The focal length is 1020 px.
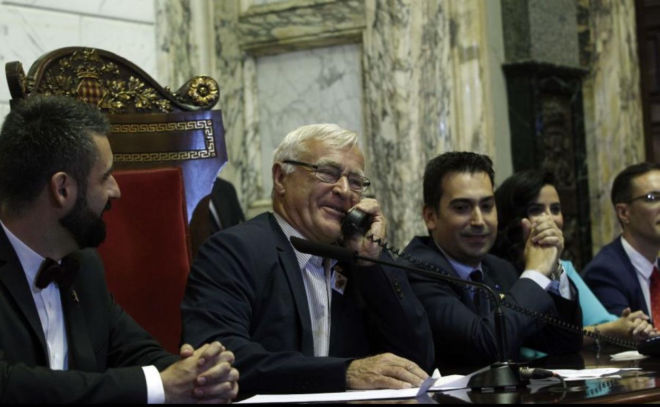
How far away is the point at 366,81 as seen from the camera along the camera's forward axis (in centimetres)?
560

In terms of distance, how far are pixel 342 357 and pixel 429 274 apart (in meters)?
0.59

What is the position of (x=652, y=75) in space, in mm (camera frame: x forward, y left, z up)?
(7133, -2248, 889)

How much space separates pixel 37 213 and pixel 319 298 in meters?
0.86

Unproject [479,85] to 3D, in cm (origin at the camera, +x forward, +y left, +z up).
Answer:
(563, -82, 65)

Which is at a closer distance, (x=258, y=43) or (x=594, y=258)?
(x=594, y=258)

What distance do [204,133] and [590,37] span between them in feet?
13.3

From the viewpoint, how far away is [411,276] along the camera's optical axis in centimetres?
353

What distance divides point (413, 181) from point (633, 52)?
231 cm

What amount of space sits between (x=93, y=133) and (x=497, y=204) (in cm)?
214

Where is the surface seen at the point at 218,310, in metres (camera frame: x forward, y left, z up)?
(2.66, 0.29, -0.28)

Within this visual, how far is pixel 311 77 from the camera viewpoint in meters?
5.82

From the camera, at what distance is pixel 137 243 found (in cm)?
316

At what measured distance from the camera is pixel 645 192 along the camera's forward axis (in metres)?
4.57

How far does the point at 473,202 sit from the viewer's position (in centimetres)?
366

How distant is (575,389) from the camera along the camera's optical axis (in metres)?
2.21

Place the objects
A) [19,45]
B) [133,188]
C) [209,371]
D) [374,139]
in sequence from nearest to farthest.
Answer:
[209,371]
[133,188]
[19,45]
[374,139]

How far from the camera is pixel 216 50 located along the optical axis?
19.5 feet

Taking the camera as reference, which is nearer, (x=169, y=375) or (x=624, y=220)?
(x=169, y=375)

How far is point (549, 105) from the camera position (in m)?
6.25

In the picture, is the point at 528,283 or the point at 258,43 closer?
the point at 528,283

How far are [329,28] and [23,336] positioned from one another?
11.9ft

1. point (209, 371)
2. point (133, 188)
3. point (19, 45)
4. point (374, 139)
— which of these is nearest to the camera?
point (209, 371)
